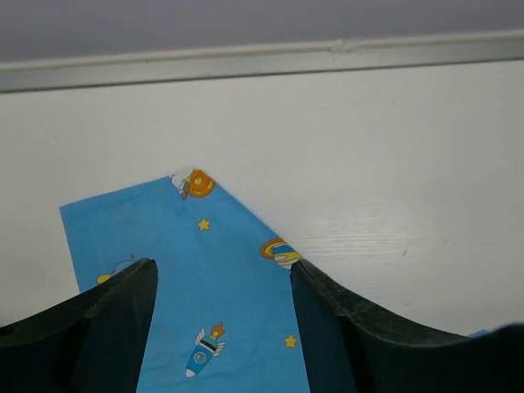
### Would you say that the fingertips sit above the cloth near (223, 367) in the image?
Yes.

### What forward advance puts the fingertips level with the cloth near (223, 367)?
2.4 cm.

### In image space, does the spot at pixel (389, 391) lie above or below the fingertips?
Below.

